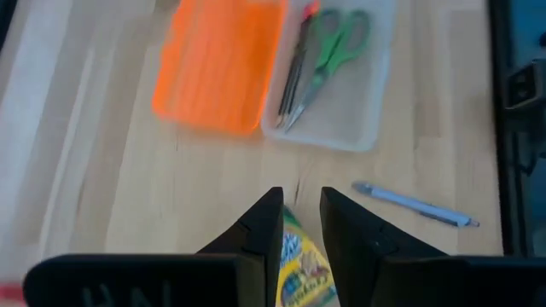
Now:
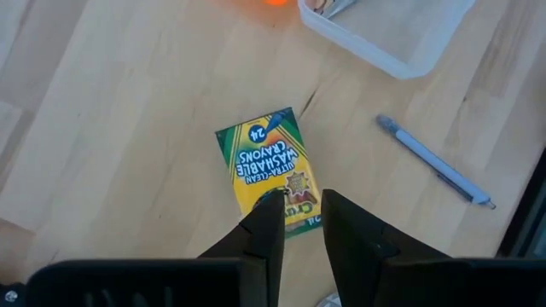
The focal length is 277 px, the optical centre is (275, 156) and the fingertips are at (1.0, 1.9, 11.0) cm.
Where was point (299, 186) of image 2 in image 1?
[311, 263]
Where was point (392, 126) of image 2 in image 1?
[367, 188]
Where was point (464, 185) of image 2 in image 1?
[445, 215]
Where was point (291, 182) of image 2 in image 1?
[303, 262]
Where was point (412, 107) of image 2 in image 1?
[376, 168]
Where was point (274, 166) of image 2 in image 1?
[286, 254]
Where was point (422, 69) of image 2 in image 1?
[370, 141]
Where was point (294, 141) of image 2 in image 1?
[294, 228]
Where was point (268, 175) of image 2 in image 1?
[284, 263]
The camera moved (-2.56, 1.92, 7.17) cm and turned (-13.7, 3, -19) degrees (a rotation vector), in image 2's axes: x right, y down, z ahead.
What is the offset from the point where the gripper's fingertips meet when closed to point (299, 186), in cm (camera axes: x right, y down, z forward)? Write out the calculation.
Same point in image 1: (311, 263)
Lens distortion: small
Corrected for the turn = (311, 263) rotated by (13.7, -3, 19) degrees = (271, 196)
Shift in x = 271 - 299 = -28 px
Pixels from centre = 271 - 275 = -4 px
Depth = (focal length × move right - pixels from centre × move ahead) / shift = (277 × (-2.56) - (-4) × 7.17) / (-28) = (-709.12 - (-28.68)) / (-28) = -680.44 / (-28) = 24.3 cm
Right of the camera = (x - centre x) × depth / focal length = (299 - 275) × 24.3 / 277 = 2.1 cm
Down from the camera = (y - centre y) × depth / focal length = (186 - 156) × 24.3 / 277 = 2.6 cm
Offset = (right, down, depth) - fingertips = (2.1, 2.6, 24.3) - (1.0, 1.9, 11.0) = (1.1, 0.7, 13.3) cm
Would closing now pinch that exact spot? no
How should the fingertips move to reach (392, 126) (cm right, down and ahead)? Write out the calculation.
Same point in image 1: (367, 188)
Lens distortion: small
Corrected for the turn = (367, 188) rotated by (13.7, -3, 19) degrees = (346, 148)
Shift in x = 346 - 392 = -46 px
Pixels from centre = 346 - 275 = 71 px
Depth = (focal length × move right - pixels from centre × move ahead) / shift = (277 × (-2.56) - 71 × 7.17) / (-46) = (-709.12 - 509.07) / (-46) = -1218.19 / (-46) = 26.5 cm
Right of the camera = (x - centre x) × depth / focal length = (392 - 275) × 26.5 / 277 = 11.2 cm
Down from the camera = (y - centre y) × depth / focal length = (126 - 156) × 26.5 / 277 = -2.9 cm
Offset = (right, down, depth) - fingertips = (11.2, -2.9, 26.5) - (1.0, 1.9, 11.0) = (10.2, -4.8, 15.5) cm
Would closing now pinch that exact spot? no
